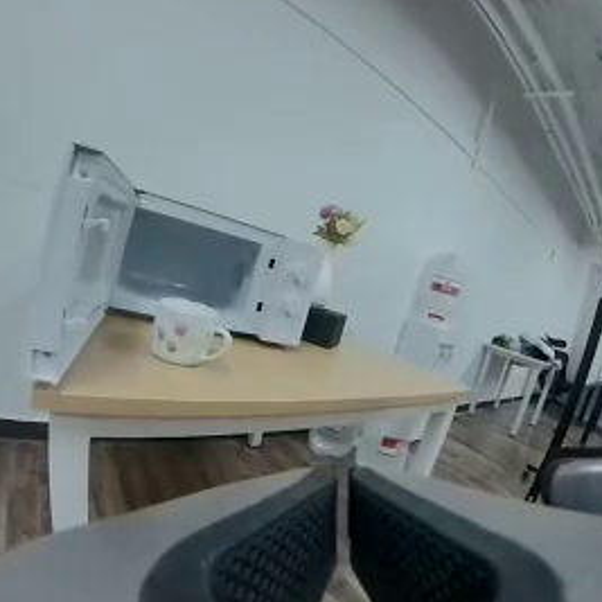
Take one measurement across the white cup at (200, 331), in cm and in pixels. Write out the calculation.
Physical size: about 11.7 cm
Edges: (154, 331), (228, 331)
Apparent size = 228 - 154 = 74 px
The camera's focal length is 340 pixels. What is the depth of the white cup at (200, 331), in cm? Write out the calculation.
Distance from the camera = focal length * physical size / apparent size = 340 * 11.7 / 74 = 53.8 cm
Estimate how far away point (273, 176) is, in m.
1.534
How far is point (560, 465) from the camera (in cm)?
11.4
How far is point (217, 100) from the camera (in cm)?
127.6
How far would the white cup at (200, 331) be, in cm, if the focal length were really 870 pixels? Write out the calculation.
Distance from the camera = focal length * physical size / apparent size = 870 * 11.7 / 74 = 137.6 cm
